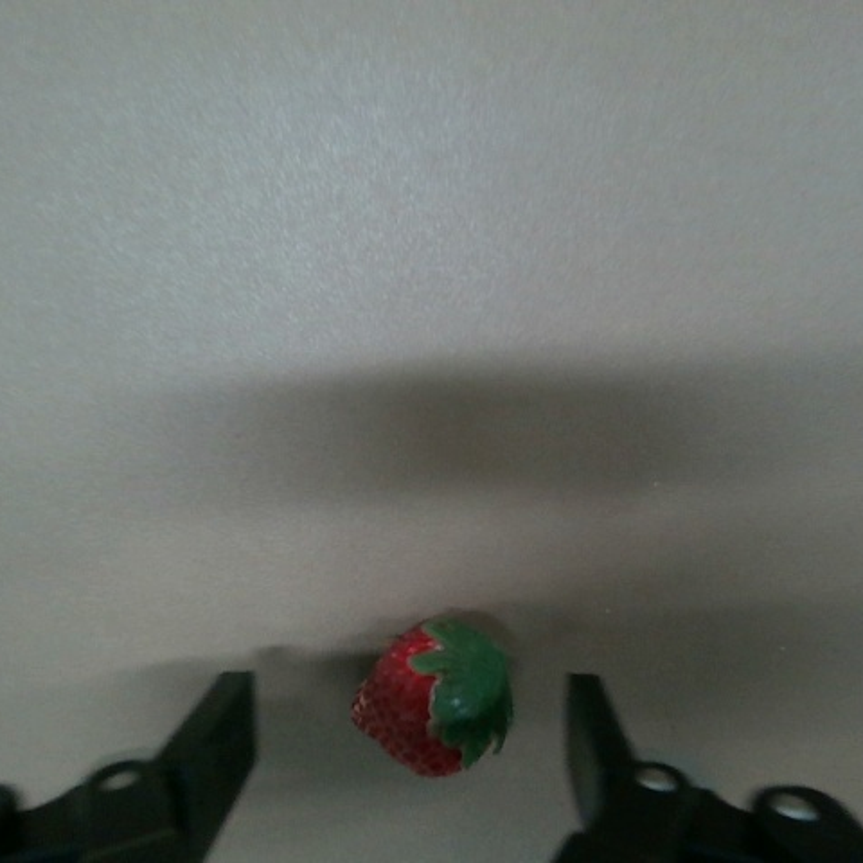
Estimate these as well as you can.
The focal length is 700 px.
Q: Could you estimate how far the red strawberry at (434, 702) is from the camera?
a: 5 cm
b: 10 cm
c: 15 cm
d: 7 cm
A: c
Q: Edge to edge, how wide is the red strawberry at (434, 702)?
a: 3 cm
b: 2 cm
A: a
